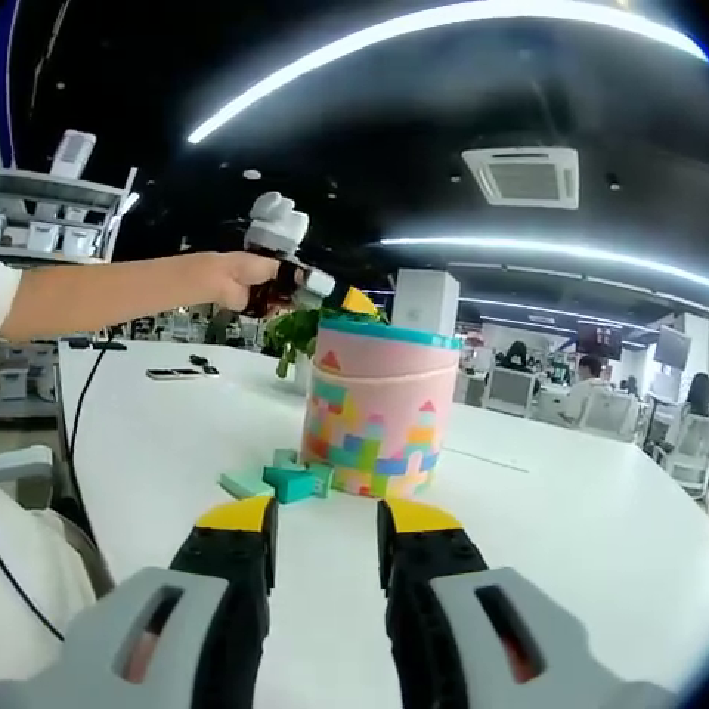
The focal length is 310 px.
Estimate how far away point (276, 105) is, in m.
1.896
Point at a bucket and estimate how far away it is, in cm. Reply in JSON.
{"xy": [381, 392], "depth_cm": 33.5}
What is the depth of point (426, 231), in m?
3.830
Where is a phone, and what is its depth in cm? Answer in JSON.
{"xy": [161, 375], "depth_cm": 79.3}
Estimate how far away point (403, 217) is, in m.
3.605
